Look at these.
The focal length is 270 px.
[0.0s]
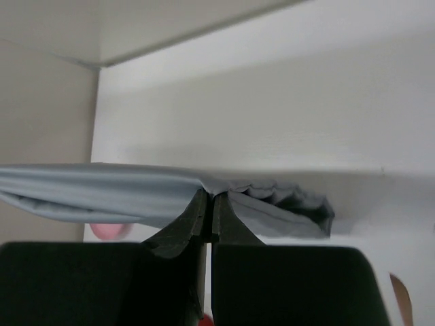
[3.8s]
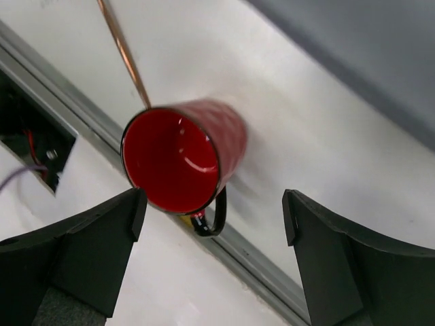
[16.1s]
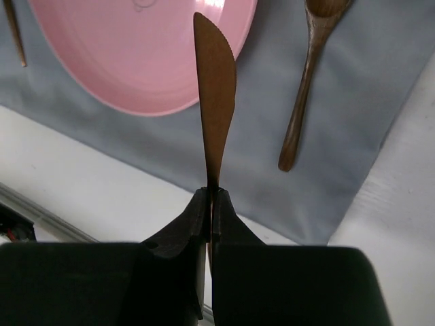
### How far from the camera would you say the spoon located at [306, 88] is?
around 18 centimeters

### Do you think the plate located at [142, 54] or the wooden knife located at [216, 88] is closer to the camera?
the wooden knife

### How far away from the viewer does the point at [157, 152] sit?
around 26 centimeters

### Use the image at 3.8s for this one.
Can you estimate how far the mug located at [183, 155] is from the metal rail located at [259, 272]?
around 16 centimeters

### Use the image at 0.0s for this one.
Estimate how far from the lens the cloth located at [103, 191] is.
around 21 centimeters

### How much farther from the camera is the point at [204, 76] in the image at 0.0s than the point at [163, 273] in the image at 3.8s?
22 centimeters

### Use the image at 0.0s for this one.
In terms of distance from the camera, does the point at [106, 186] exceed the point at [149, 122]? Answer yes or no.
no

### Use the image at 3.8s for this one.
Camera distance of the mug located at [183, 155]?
around 29 centimeters

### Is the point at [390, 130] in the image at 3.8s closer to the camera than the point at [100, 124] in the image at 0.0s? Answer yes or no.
yes

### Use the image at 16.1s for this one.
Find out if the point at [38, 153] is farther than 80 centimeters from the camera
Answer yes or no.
no

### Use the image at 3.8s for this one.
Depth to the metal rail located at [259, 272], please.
around 31 centimeters

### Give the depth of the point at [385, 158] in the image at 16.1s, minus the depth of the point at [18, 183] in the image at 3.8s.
-23 centimeters

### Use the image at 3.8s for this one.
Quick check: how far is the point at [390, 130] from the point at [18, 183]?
around 51 centimeters

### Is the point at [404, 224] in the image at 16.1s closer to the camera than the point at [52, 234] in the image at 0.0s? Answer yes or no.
yes

